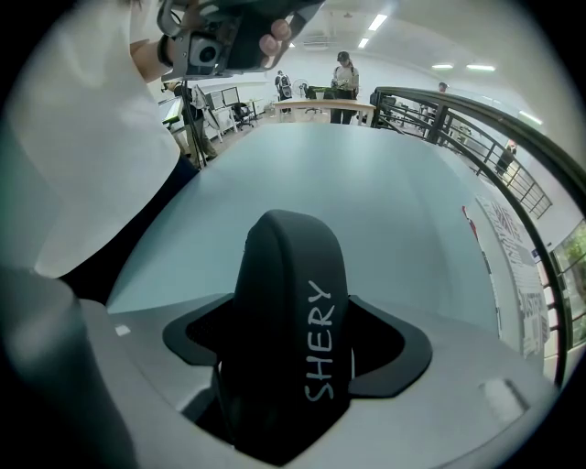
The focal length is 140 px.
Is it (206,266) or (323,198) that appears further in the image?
(323,198)

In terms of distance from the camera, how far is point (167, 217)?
0.195 metres

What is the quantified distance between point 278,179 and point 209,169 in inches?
7.44

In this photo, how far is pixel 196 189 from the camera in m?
0.233

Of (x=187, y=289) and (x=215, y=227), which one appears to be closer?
(x=187, y=289)

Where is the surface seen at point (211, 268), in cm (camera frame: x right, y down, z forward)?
(-8.9, 4.2, 13.4)

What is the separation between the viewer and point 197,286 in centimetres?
12.3

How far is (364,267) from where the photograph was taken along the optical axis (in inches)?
4.81

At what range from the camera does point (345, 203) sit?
175mm

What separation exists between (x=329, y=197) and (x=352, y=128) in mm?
380

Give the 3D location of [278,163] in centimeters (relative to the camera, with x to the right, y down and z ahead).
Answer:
(-3.0, -12.9, 25.3)

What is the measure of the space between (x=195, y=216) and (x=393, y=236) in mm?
271

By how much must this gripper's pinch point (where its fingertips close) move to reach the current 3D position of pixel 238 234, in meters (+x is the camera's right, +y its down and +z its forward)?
(-0.060, -0.047, 0.051)

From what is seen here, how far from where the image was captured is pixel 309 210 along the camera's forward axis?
0.172 m

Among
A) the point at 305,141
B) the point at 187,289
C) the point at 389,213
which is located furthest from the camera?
the point at 305,141

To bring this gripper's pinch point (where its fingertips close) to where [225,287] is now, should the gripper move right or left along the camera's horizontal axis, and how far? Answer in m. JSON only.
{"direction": "left", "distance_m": 0.060}

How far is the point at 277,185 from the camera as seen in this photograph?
0.209 meters

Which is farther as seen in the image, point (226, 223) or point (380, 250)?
point (226, 223)

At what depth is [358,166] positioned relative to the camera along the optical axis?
0.231 meters

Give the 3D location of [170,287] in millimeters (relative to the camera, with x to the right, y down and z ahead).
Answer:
(-144, 67, 122)

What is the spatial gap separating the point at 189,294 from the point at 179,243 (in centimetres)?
8.1

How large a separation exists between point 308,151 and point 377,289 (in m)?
0.285

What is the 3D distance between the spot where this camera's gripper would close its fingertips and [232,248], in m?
0.081

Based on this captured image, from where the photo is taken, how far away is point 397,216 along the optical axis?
0.154 metres

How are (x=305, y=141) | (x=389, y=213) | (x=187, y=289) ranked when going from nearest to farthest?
1. (x=187, y=289)
2. (x=389, y=213)
3. (x=305, y=141)

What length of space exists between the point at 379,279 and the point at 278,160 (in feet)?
0.860
